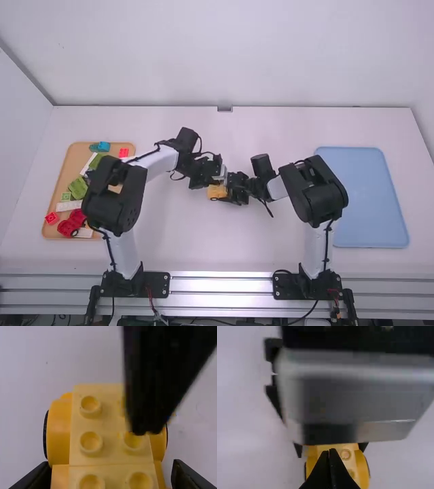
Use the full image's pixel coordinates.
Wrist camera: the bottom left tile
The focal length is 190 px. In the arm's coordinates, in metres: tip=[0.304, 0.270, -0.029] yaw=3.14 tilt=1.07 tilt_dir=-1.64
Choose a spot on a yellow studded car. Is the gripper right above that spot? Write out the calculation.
Yellow studded car: at (110, 451)
Spot straight below the gripper: (111, 471)
Gap right in the image ≈ -0.004 m
Gap up in the image ≈ -0.001 m
Image right, in the arm's axes = (cos(yaw), sin(yaw)) = (cos(3.14), sin(3.14)) = (-1.000, 0.002)
Image up, in the arm's axes = (-sin(yaw), cos(yaw)) = (-0.002, -1.000)
Move = gap right × image right + gap up × image up = -0.004 × (-1.000, 0.002) + (-0.001) × (-0.002, -1.000) = (0.004, 0.001) m
New position = tip + move = (0.304, 0.270) + (0.004, 0.001) = (0.308, 0.271) m
Length of the move = √(0.004² + 0.001²) = 0.004 m
Lined up (within 0.02 m)? 0.004 < 0.02, so yes
